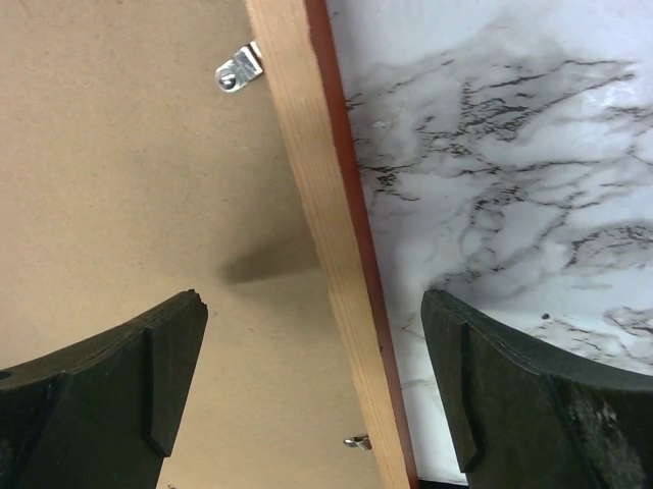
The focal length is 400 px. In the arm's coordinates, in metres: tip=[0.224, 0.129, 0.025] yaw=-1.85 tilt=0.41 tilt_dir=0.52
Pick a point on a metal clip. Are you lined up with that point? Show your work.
Metal clip: pixel (243, 66)
Where the gripper would land: (320, 285)
Gap right in the picture ≈ -0.021 m
Gap up in the picture ≈ 0.078 m
Picture right, in the arm's axes = (cos(yaw), sin(yaw)) = (cos(-1.85), sin(-1.85)) = (-0.276, -0.961)
Picture up, in the arm's axes = (-sin(yaw), cos(yaw)) = (0.961, -0.276)
Move = gap right × picture right + gap up × picture up = -0.021 × (-0.276, -0.961) + 0.078 × (0.961, -0.276) = (0.081, -0.001) m
Goal = tip + move = (0.224, 0.129) + (0.081, -0.001) = (0.305, 0.128) m
Length of the move = √(0.081² + (-0.001)²) = 0.081 m
Lined up (within 0.02 m)? 0.081 ≥ 0.02, so no
